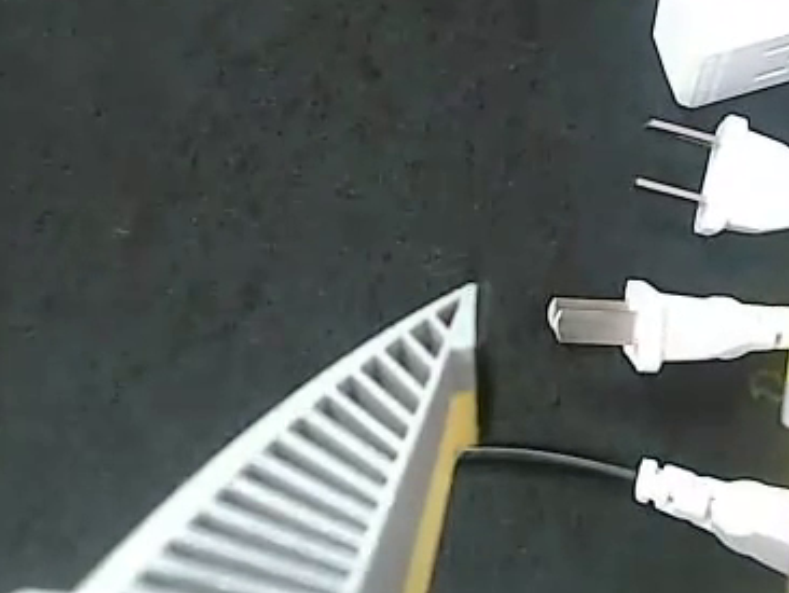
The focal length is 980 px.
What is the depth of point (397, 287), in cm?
19.9
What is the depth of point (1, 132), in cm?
21.2
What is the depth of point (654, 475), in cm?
18.2
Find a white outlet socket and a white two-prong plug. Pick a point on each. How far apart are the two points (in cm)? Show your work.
White outlet socket: pixel (787, 14), depth ≈ 18.9 cm
White two-prong plug: pixel (673, 333), depth ≈ 18.1 cm
Gap across the image ≈ 6.4 cm
Depth gap = 18.9 − 18.1 = 0.8 cm
Total distance = √(gap across the image² + depth gap²) = √(6.4² + 0.8²) = 6.4 cm
